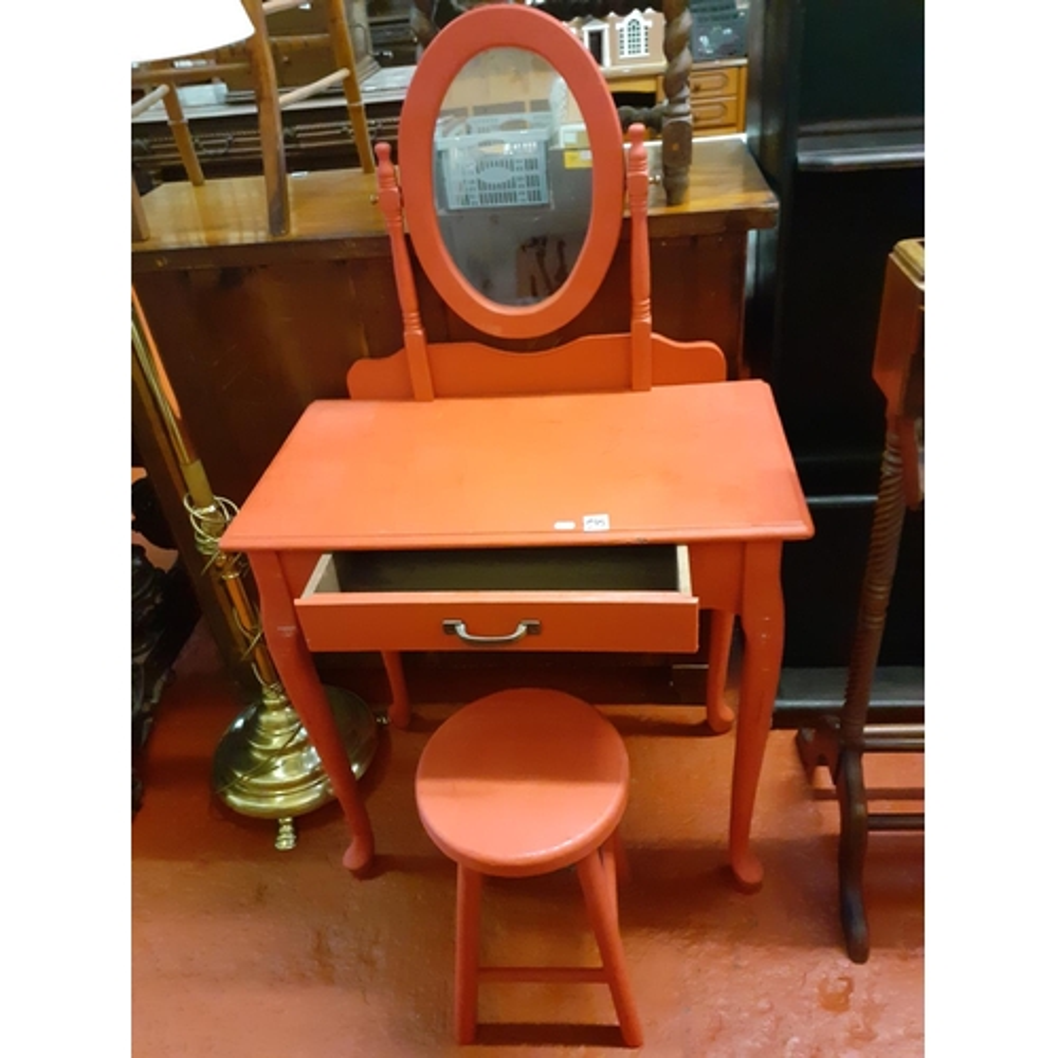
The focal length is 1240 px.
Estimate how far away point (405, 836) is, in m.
2.037
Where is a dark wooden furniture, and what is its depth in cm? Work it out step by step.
Location: (874, 595)
Edges: (849, 957), (913, 240)
Size in pixels = √((913 - 849)² + (957 - 240)²) = 720 px
Real size ≈ 93.5 cm
Distance from the camera = focal length · real size / size in pixels = 1240 · 93.5 / 720 = 161.0 cm
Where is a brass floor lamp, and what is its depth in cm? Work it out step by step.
Location: (267, 722)
Edges: (132, 295), (293, 845)
Size in pixels = √((293 - 132)² + (845 - 295)²) = 573 px
Real size ≈ 95.7 cm
Distance from the camera = focal length · real size / size in pixels = 1240 · 95.7 / 573 = 207.1 cm
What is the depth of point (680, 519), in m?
1.560
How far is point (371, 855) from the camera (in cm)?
196.8
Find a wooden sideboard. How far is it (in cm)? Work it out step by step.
Location: (348, 305)
Edges: (157, 343), (773, 223)
Size in pixels = √((773 - 157)² + (343 - 223)²) = 628 px
Real size ≈ 96.2 cm
Distance from the camera = focal length · real size / size in pixels = 1240 · 96.2 / 628 = 189.9 cm
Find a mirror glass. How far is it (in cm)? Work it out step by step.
Location: (513, 176)
Edges: (504, 49), (519, 303)
Size in pixels = √((519 - 504)² + (303 - 49)²) = 254 px
Real size ≈ 35.8 cm
Distance from the camera = focal length · real size / size in pixels = 1240 · 35.8 / 254 = 174.8 cm
